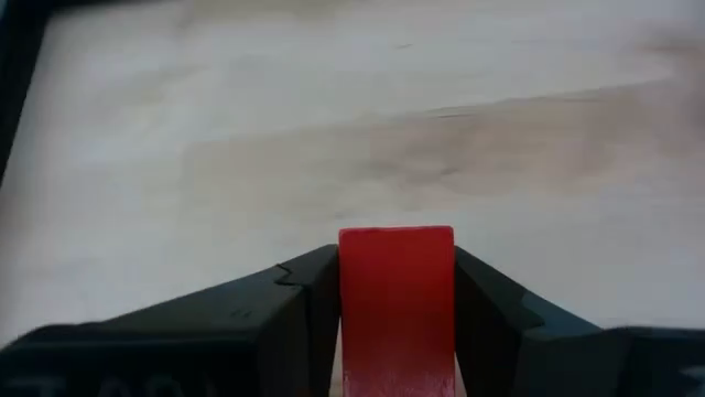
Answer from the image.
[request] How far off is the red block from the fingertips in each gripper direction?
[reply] 0.0 inches right; 0.0 inches down; 0.8 inches back
